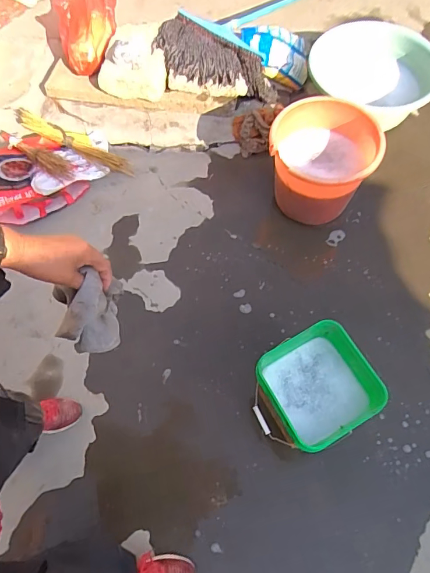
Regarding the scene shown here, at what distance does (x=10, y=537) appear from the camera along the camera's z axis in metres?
1.055

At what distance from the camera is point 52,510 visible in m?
1.099

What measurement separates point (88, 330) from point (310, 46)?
1596 mm

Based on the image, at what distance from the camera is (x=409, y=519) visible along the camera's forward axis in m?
1.067

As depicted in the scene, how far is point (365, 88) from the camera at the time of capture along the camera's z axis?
1.731m

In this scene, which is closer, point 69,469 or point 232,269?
point 69,469

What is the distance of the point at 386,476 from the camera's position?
110.8 cm

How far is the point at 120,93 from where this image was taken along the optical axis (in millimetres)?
1593

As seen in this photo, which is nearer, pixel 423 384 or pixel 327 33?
pixel 423 384

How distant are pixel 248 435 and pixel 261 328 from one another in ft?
1.061

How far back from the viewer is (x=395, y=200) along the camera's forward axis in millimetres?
1486

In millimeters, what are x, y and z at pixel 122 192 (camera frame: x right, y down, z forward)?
(-344, -350, 1525)

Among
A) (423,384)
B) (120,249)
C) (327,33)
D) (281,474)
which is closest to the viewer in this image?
(281,474)

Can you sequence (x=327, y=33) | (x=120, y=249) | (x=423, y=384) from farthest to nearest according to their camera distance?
1. (x=327, y=33)
2. (x=120, y=249)
3. (x=423, y=384)

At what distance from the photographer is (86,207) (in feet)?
4.972

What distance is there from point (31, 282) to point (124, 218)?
389mm

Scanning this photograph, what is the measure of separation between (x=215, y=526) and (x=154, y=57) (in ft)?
5.085

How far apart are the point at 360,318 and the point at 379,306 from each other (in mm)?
75

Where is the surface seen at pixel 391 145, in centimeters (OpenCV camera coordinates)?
(68.2, -54.3, 158.1)

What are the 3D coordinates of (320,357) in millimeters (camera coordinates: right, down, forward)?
(281, 188, 1088)

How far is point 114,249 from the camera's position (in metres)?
1.432
